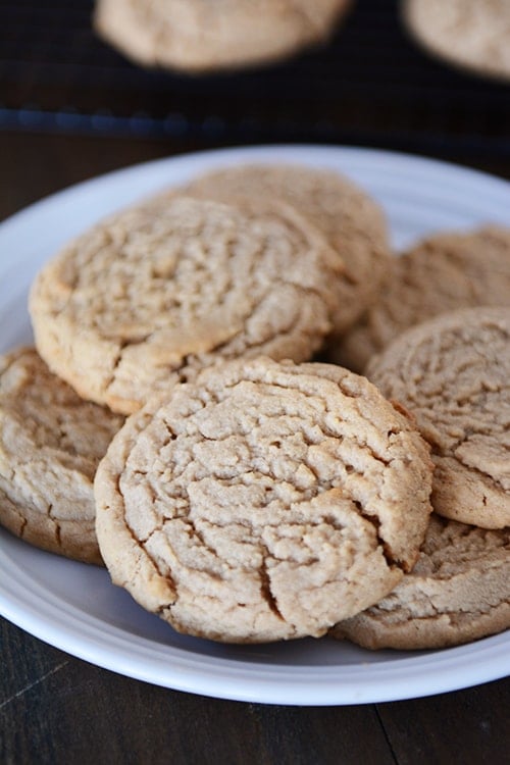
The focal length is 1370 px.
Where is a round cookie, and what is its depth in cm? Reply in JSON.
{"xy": [263, 502], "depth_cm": 31.8}
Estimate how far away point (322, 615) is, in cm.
30.3
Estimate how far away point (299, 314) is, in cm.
37.3
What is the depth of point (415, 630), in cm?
31.5
